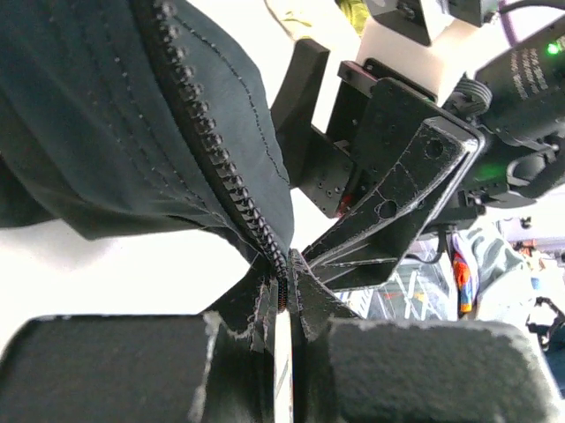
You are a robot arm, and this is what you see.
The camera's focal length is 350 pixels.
[request] what depth is the zipper located at <222, 168> at
(in millimetres)
[reply] 95
[request] How far off is pixel <473, 262> from whoever took this picture? (in millimetres)
[reply] 999
[request] In this picture, how far from the camera is pixel <272, 255>? (in millimetres)
[reply] 117
[request] Give the 3D distance separating the zipper located at <222, 168> and pixel <272, 255>. (in millimetres)
[reply] 37
[request] For the log: distance between pixel <176, 255> and pixel <473, 262>? (in millimetres)
[reply] 995
[request] Please determine whether pixel <176, 255> is closer to the camera than pixel <460, 203>. Reply YES or NO.
[reply] YES
[request] What depth does the camera see pixel <291, 304> at? (in millimetres)
[reply] 87
